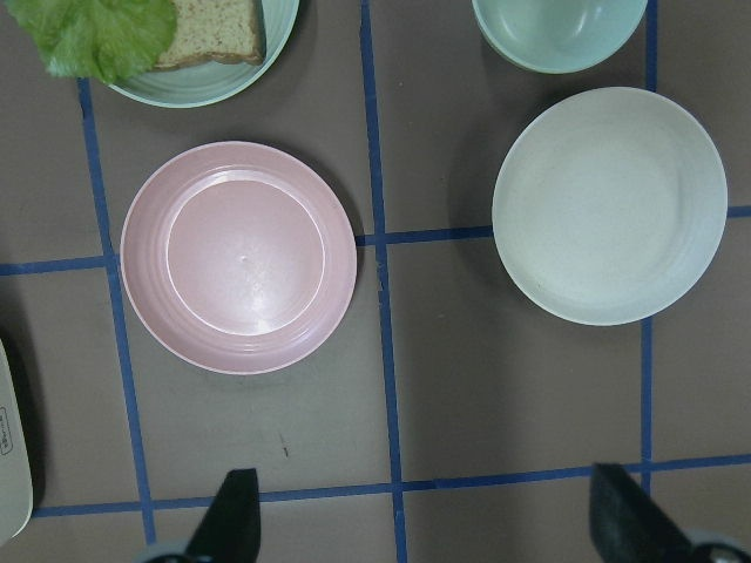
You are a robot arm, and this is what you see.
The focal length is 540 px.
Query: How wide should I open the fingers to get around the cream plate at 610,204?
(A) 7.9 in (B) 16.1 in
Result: A
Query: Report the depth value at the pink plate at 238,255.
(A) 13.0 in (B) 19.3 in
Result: B
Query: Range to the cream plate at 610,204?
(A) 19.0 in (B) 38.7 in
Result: A
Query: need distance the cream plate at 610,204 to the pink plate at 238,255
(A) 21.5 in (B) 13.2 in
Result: B
